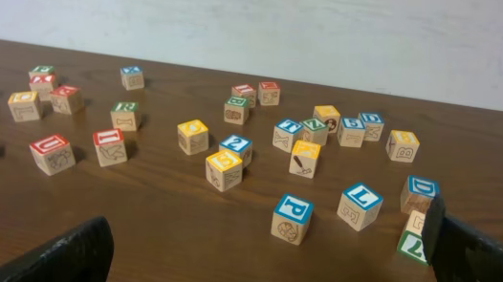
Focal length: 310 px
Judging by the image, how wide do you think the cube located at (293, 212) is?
Something like 3.3 centimeters.
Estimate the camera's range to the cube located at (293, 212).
Maybe 28.5 centimeters.
